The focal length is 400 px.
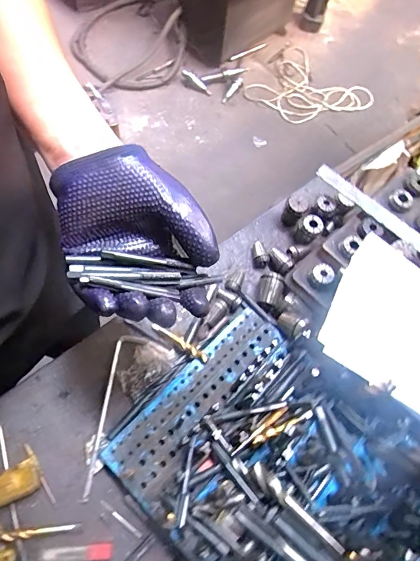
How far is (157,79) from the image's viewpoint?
1780mm

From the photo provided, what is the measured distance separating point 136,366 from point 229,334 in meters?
0.114

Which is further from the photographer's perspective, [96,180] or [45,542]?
[45,542]

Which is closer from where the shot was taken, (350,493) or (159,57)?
(350,493)

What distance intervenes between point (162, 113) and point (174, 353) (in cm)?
150.2

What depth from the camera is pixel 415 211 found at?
0.514 m

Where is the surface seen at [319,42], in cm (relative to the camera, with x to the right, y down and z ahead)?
(56.0, -121.2, 203.8)

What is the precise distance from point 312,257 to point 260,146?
4.365 ft

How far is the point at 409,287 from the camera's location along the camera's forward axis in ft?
1.590

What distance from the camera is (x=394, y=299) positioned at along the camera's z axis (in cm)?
52.1

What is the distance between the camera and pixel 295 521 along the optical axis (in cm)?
34.6

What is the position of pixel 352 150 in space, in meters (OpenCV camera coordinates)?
(0.577, -0.529, 1.623)

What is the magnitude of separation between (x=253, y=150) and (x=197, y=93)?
1.114ft

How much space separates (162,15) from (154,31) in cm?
7.4

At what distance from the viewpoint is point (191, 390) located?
440 mm

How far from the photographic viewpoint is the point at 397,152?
0.828 m

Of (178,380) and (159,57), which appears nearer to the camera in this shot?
(178,380)

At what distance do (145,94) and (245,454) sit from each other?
169.8 cm

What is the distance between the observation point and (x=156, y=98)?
174.3cm

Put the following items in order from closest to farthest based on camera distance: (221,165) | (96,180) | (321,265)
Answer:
(96,180) < (321,265) < (221,165)

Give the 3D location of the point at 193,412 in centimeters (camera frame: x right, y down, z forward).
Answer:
(-1.8, 14.0, 42.5)

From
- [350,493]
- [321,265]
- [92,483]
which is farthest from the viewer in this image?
[321,265]

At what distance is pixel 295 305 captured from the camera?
48.9cm
